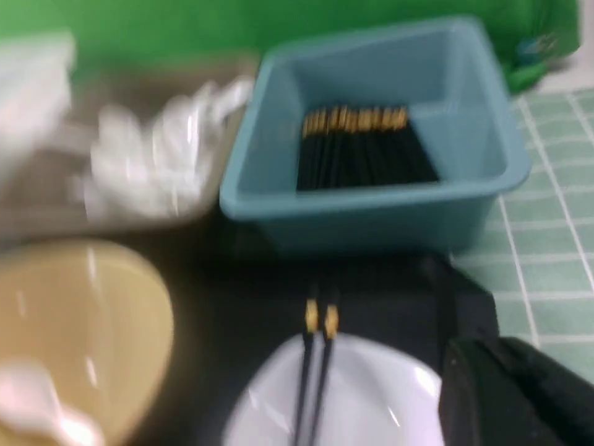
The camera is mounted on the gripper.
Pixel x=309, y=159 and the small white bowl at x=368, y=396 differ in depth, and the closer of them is the small white bowl at x=368, y=396.
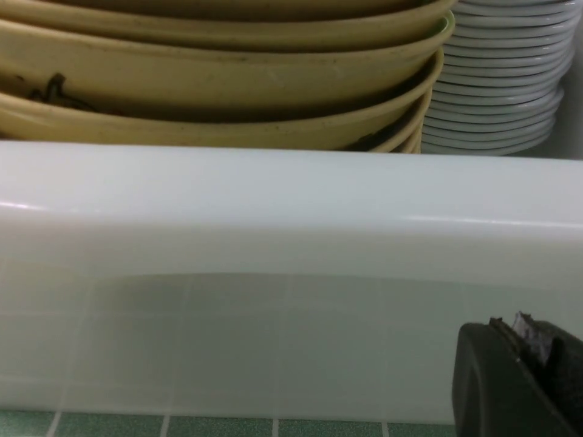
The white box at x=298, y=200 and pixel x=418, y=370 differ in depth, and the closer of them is the white box at x=298, y=200.
